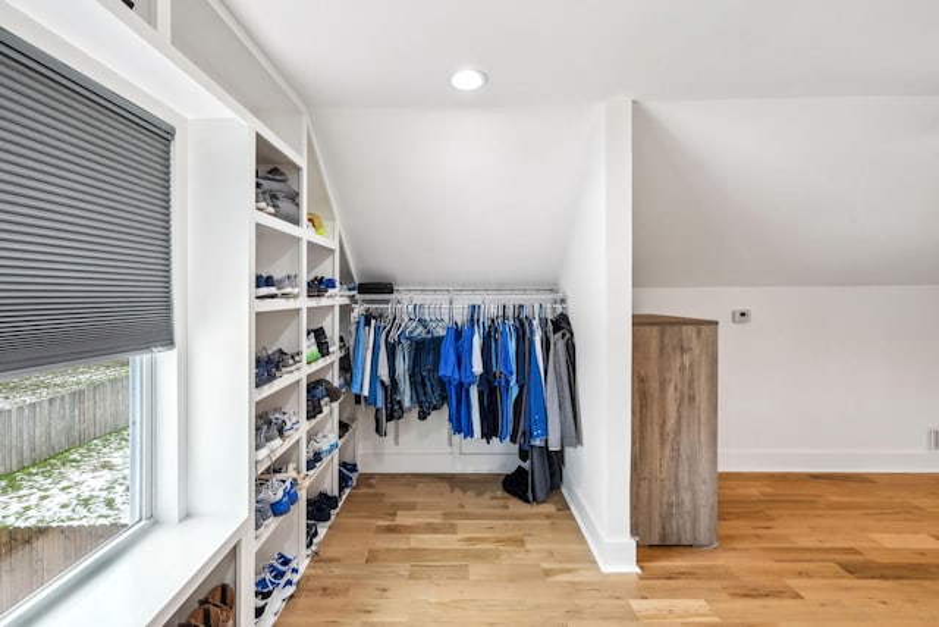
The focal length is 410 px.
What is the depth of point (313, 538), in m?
2.20
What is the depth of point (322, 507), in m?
2.39
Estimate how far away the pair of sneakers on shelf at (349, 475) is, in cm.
290.2
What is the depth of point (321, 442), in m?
2.31
